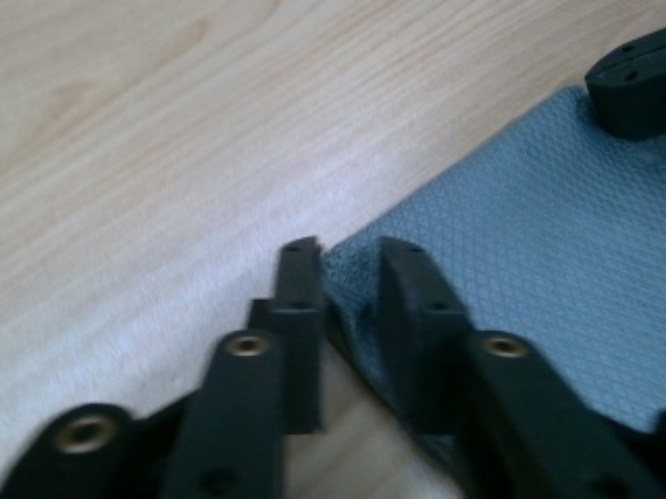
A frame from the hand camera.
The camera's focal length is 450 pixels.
the spot at pixel <46, 42>/the spot at pixel <456, 19> closer to camera: the spot at pixel <46, 42>
the spot at pixel <134, 152> camera distance: 13 cm
distance from camera to the spot at pixel <298, 425>: 8 cm
the spot at pixel <42, 109> camera distance: 13 cm
depth diff the spot at pixel <569, 28> - the spot at pixel <69, 104>: 4 cm
Euclidean the spot at pixel <42, 109>–the spot at pixel <456, 19>: 14 cm
